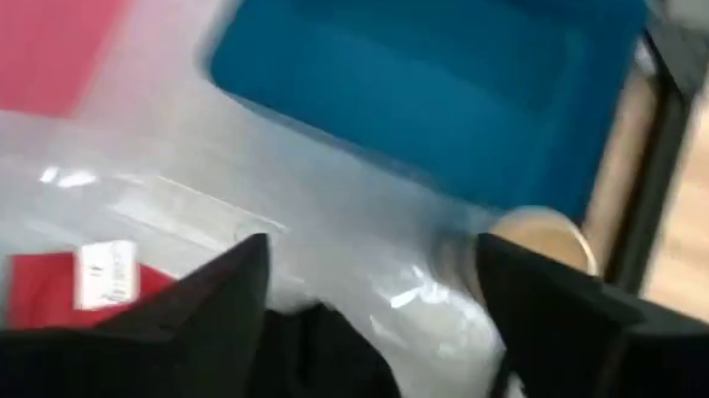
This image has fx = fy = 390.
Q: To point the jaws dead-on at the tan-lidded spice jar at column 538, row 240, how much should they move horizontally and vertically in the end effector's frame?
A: Right by 0.089 m / down by 0.043 m
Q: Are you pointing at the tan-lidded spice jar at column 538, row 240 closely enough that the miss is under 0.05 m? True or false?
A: False
